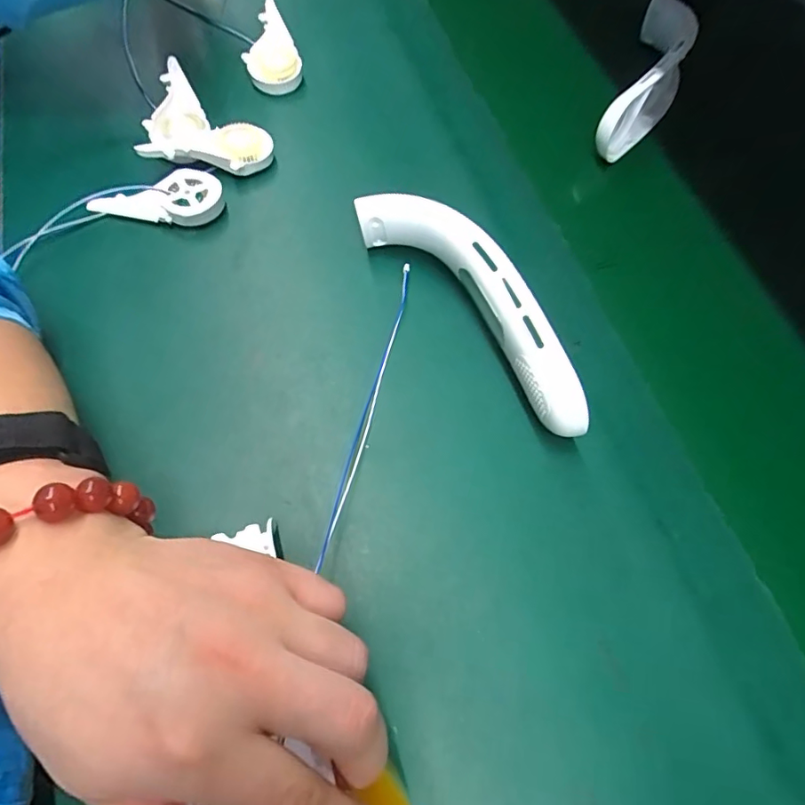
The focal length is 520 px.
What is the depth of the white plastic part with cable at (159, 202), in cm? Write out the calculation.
Edge pixels: (87, 203), (225, 203)
True size ~ 9.9 cm
Apparent size = 225 - 87 = 138 px
Depth = focal length * true size / apparent size = 520 * 9.9 / 138 = 37.3 cm
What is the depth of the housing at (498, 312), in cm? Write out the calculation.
Edge pixels: (355, 198), (587, 430)
True size ~ 20.4 cm
Apparent size = sqrt((587 - 355)**2 + (430 - 198)**2) = 328 px
Depth = focal length * true size / apparent size = 520 * 20.4 / 328 = 32.3 cm
